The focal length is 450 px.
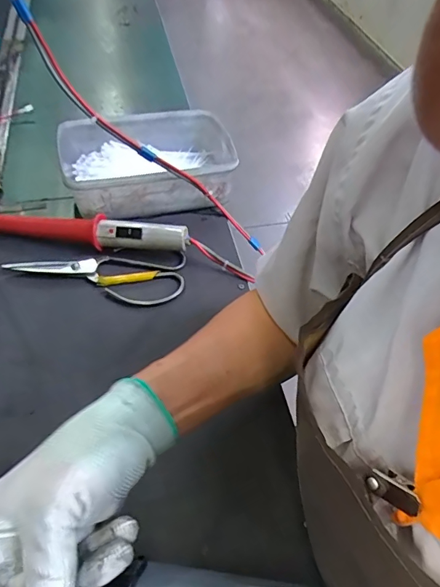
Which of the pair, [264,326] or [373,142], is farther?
[264,326]

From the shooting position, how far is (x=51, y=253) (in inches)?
21.88

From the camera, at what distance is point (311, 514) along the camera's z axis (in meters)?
0.261

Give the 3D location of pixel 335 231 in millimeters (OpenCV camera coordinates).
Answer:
(71, -37, 273)

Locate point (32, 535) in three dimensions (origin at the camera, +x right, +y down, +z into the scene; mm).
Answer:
(-96, 125, 230)

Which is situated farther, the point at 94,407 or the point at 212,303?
the point at 212,303

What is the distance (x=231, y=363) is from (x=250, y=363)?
18mm

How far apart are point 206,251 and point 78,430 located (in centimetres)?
31.4

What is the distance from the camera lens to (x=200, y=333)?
1.176ft

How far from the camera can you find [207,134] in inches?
27.32

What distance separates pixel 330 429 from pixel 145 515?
21.6 centimetres

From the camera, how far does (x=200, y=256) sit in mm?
560

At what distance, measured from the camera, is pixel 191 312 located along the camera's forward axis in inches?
20.18

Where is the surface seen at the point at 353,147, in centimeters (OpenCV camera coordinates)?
(7.7, -8.3, 26.0)

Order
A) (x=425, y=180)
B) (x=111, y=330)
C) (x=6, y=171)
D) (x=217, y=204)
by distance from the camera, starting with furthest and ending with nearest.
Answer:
(x=6, y=171) > (x=217, y=204) > (x=111, y=330) > (x=425, y=180)

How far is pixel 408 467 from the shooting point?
0.207m

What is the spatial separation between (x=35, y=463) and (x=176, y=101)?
4.512 feet

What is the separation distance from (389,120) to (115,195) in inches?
15.90

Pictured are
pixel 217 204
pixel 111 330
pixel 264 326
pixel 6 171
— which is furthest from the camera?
pixel 6 171

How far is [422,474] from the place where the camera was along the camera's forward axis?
18.0cm

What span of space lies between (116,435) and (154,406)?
0.113ft

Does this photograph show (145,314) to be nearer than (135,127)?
Yes

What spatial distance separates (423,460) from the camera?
181mm
